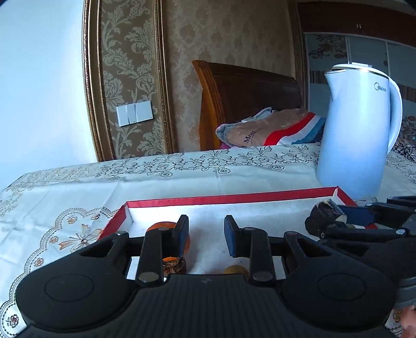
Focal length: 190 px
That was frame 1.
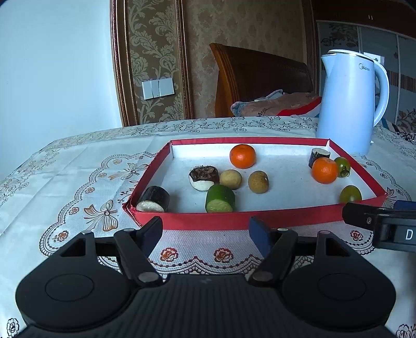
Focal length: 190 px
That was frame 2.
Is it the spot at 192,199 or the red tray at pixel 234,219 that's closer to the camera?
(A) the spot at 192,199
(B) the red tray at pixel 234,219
B
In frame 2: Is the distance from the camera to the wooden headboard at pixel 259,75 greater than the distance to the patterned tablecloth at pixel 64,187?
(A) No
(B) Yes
B
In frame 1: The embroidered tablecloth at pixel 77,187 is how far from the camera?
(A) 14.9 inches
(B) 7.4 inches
A
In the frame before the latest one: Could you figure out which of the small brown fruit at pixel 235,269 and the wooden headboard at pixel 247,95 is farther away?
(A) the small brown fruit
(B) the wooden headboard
B
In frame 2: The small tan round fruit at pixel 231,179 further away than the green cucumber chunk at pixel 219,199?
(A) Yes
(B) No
A
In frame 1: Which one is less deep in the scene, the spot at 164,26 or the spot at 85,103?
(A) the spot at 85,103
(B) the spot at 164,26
A
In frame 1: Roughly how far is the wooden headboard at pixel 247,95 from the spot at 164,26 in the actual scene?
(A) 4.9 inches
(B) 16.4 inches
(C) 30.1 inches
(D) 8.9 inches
C
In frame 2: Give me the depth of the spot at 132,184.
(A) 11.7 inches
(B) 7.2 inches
A
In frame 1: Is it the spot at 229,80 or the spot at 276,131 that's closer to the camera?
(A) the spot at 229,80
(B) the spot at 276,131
B
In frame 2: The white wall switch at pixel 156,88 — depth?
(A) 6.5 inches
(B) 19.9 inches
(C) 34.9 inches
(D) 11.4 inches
C
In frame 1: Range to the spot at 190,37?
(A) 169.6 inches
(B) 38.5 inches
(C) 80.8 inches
B
